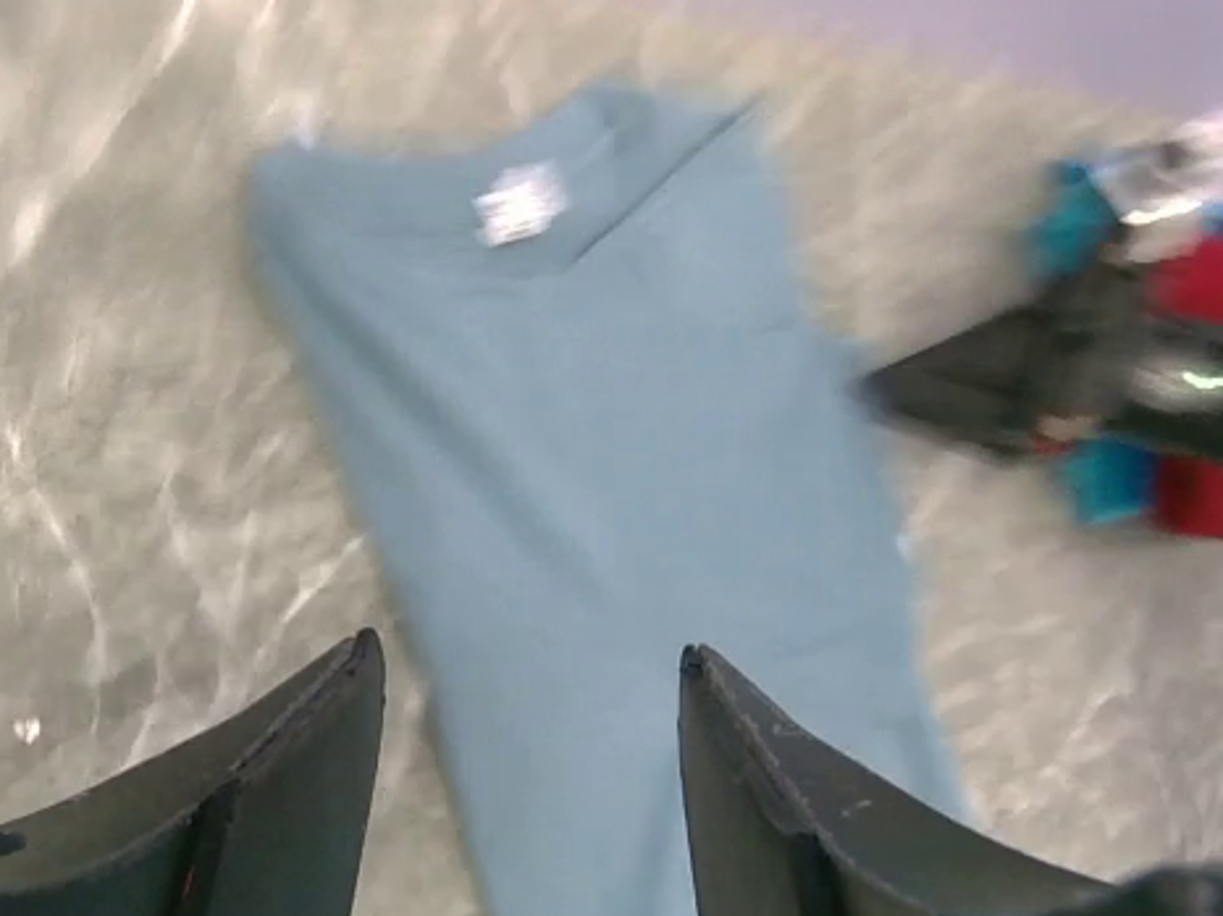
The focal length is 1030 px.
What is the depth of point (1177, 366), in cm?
43.9
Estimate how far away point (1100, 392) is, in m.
0.440
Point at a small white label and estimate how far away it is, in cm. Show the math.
Location: (523, 200)
Opposite edges: (511, 168), (528, 237)
Apparent size = sqrt((528 - 511)**2 + (237 - 168)**2) = 71 px
Physical size ~ 2.9 cm
Distance from the camera = focal length * physical size / apparent size = 1030 * 2.9 / 71 = 42.1 cm
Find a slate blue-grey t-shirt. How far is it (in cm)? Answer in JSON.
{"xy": [610, 458], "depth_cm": 43.2}
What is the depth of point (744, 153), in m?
0.492
